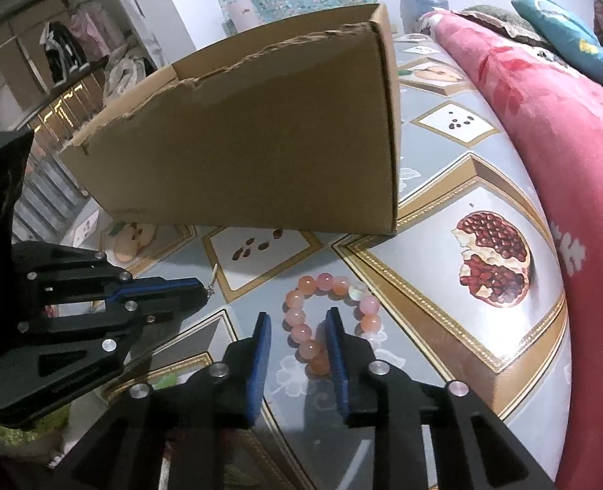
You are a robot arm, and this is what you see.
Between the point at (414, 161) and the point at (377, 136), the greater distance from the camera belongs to the point at (414, 161).
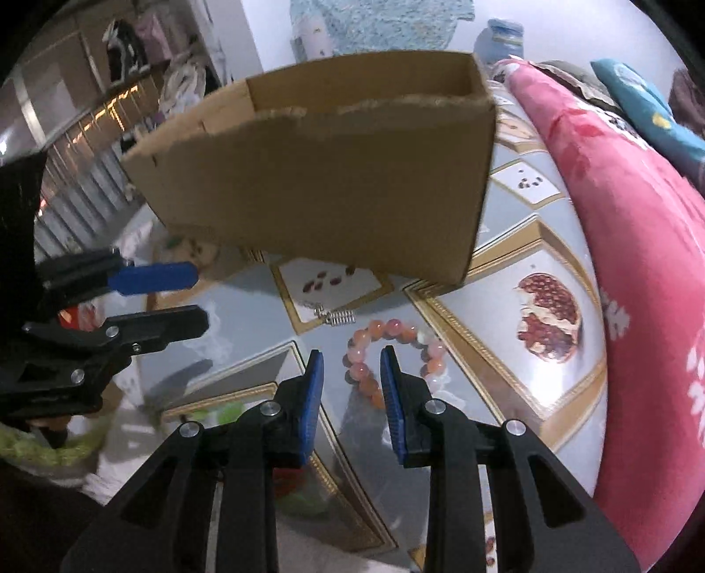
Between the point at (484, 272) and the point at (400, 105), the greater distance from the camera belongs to the point at (484, 272).
